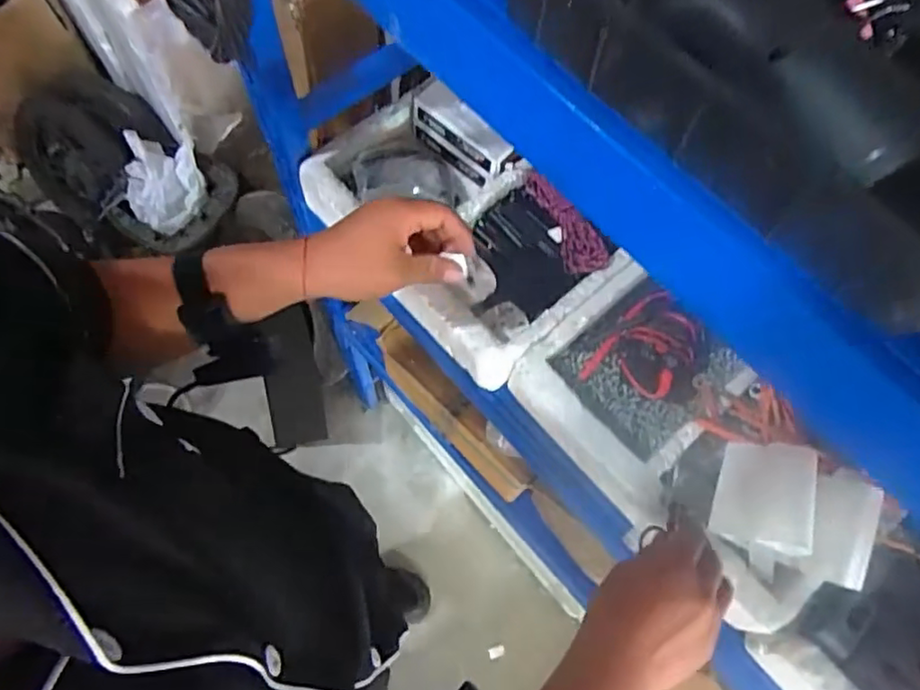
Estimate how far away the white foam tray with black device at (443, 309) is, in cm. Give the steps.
Edge pixels: (359, 122), (555, 325)
True size ≈ 28.7 cm
Apparent size = √((555 − 359)² + (325 − 122)²) = 282 px
Focal length ≈ 620 px
Depth = focal length × true size / apparent size = 620 × 28.7 / 282 = 63.1 cm
